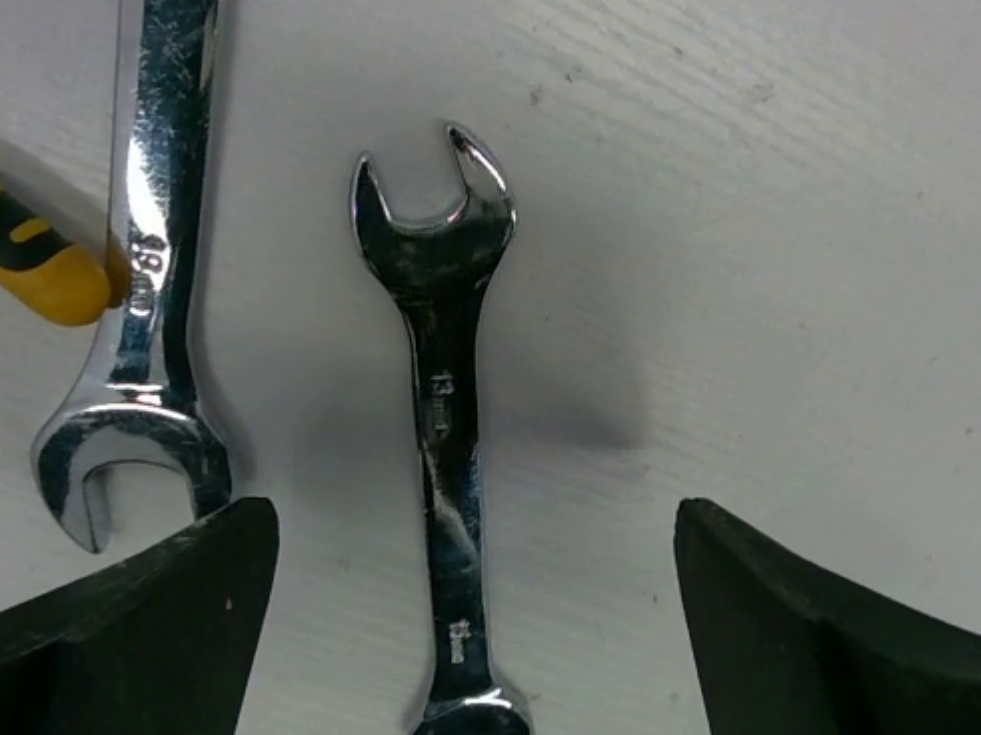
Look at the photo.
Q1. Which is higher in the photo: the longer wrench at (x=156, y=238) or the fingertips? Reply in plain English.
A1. The longer wrench at (x=156, y=238) is higher in the photo.

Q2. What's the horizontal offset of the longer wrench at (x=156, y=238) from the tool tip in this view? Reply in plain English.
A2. The side-to-side move that centers the gripper on the longer wrench at (x=156, y=238) is 54 mm to the left.

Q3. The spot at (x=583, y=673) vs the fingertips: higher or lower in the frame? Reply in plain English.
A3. The spot at (x=583, y=673) is lower in the frame.

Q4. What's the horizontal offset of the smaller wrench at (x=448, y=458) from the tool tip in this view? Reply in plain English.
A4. The side-to-side move that centers the gripper on the smaller wrench at (x=448, y=458) is 5 mm to the left.

